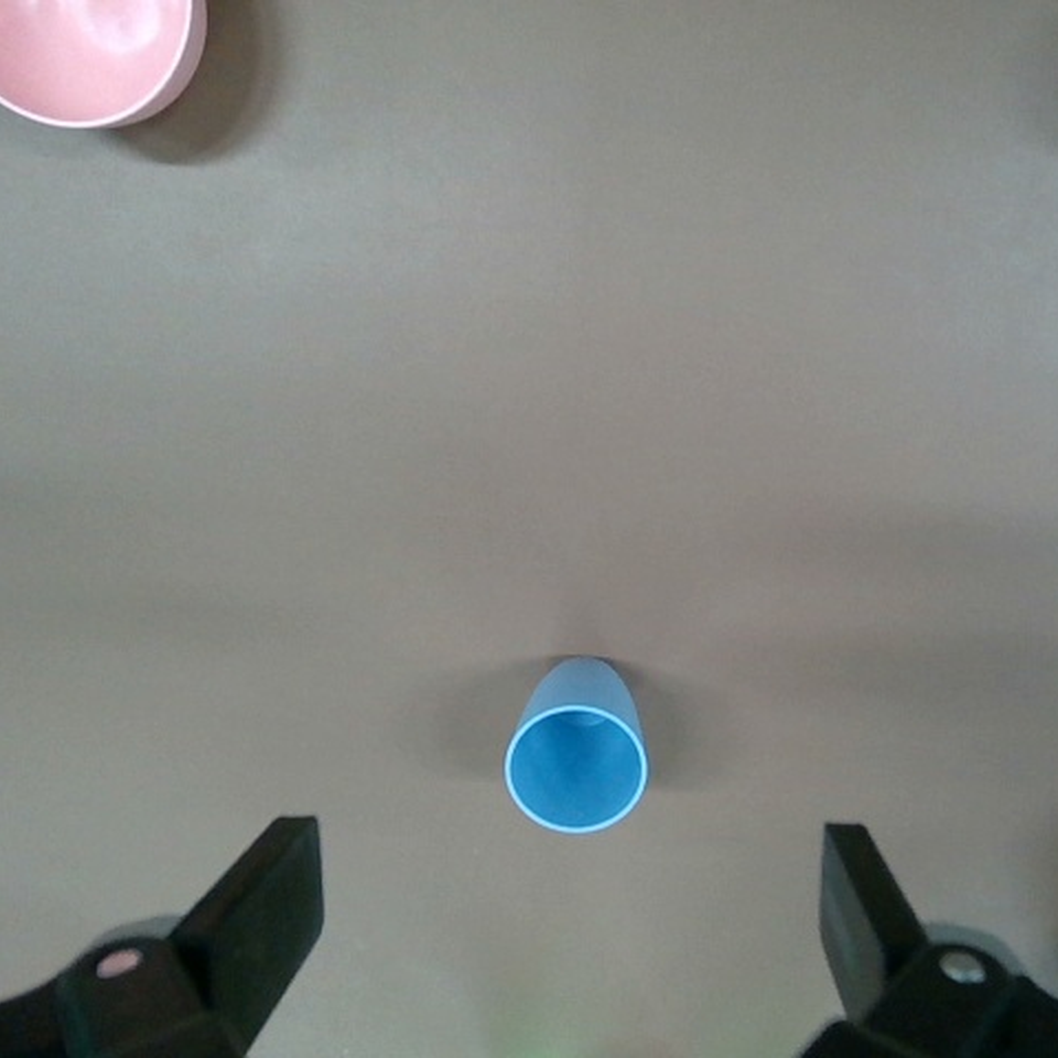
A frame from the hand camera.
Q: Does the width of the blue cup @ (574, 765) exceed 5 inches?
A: No
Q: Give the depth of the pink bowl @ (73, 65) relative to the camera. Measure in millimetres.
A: ~468 millimetres
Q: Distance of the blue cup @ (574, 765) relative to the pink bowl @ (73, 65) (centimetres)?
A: ~49.6 centimetres
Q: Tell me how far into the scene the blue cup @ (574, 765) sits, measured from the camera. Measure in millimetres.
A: ~544 millimetres
